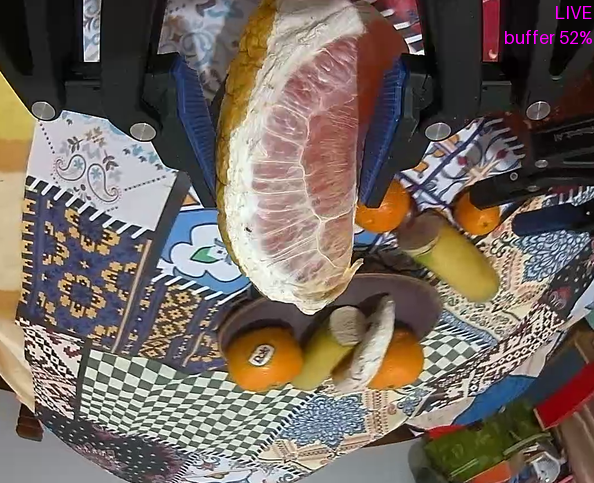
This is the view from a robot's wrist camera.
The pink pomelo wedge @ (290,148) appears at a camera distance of 9.8 cm.
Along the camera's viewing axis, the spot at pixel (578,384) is 76.3 cm out.
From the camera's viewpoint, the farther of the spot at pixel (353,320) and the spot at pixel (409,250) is the spot at pixel (353,320).
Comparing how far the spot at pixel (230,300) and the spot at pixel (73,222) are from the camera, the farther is the spot at pixel (230,300).
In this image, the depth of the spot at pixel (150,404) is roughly 33.4 cm.
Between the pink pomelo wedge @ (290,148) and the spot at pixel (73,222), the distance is 16.8 cm.
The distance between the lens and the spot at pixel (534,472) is 118.1 cm.
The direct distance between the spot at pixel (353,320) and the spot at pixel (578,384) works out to 104.9 cm.
